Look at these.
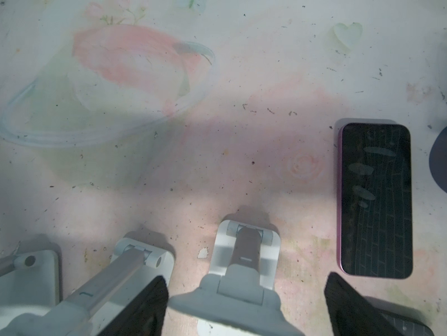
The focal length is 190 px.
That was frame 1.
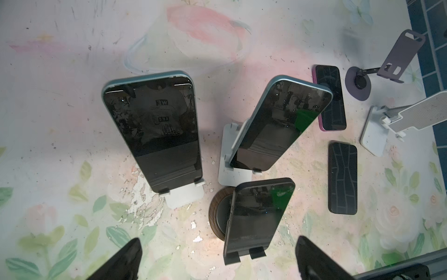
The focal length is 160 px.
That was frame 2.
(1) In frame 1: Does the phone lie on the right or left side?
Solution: right
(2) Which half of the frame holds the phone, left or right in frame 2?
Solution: left
